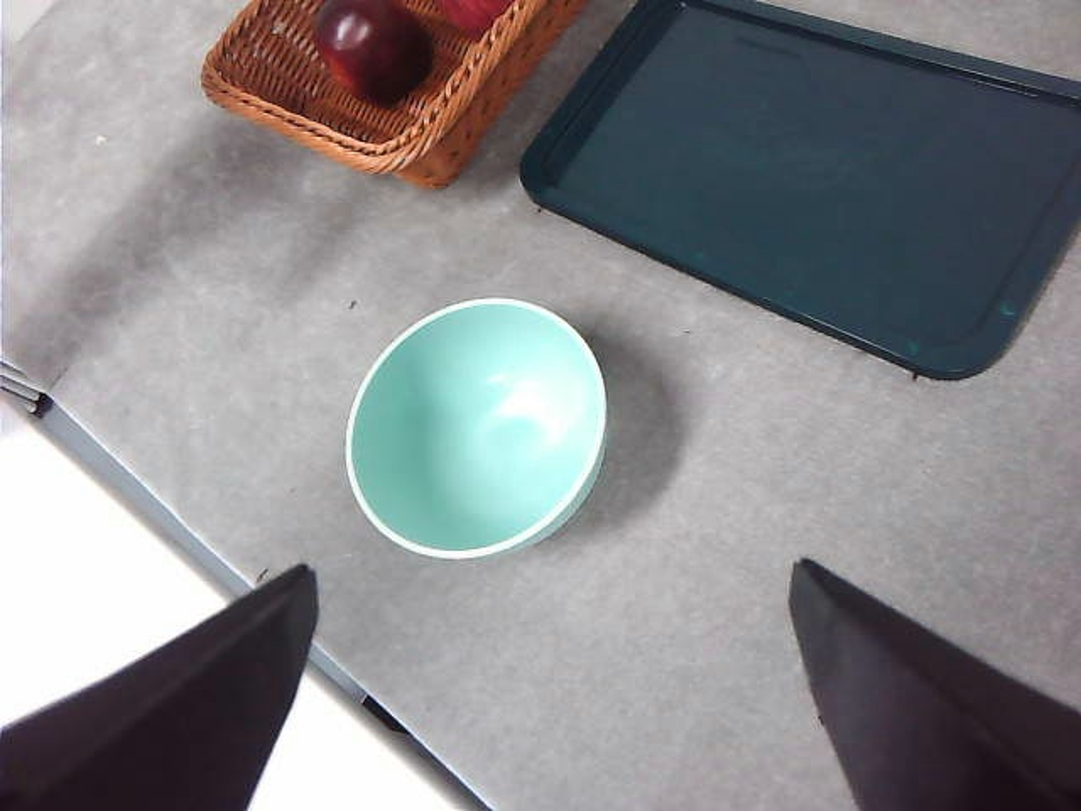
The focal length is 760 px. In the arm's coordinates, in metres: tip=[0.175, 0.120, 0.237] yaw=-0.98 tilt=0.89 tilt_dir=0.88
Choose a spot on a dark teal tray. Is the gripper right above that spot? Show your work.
Dark teal tray: pixel (869, 185)
Where the gripper would land: (728, 709)
Error right in the picture ≈ 0.091 m
Error up in the picture ≈ 0.236 m
Picture right, in the arm's axes = (cos(yaw), sin(yaw)) = (cos(-0.98), sin(-0.98)) = (0.557, -0.830)
Picture up, in the arm's axes = (-sin(yaw), cos(yaw)) = (0.830, 0.557)
Move = error right × picture right + error up × picture up = 0.091 × (0.557, -0.830) + 0.236 × (0.830, 0.557) = (0.247, 0.056) m
Target = tip + move = (0.175, 0.120) + (0.247, 0.056) = (0.422, 0.176) m
Distance to move = √(0.247² + 0.056²) = 0.253 m
Lined up (within 0.02 m)? 0.253 ≥ 0.02, so no
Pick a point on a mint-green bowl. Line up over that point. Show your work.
Mint-green bowl: pixel (475, 438)
Where the gripper would land: (728, 709)
Error right in the picture ≈ -0.112 m
Error up in the picture ≈ 0.127 m
Picture right, in the arm's axes = (cos(yaw), sin(yaw)) = (cos(-0.98), sin(-0.98)) = (0.557, -0.830)
Picture up, in the arm's axes = (-sin(yaw), cos(yaw)) = (0.830, 0.557)
Move = error right × picture right + error up × picture up = -0.112 × (0.557, -0.830) + 0.127 × (0.830, 0.557) = (0.043, 0.164) m
Target = tip + move = (0.175, 0.120) + (0.043, 0.164) = (0.218, 0.284) m
Distance to move = √(0.043² + 0.164²) = 0.170 m
Lined up before moving (within 0.02 m)? 0.170 ≥ 0.02, so no
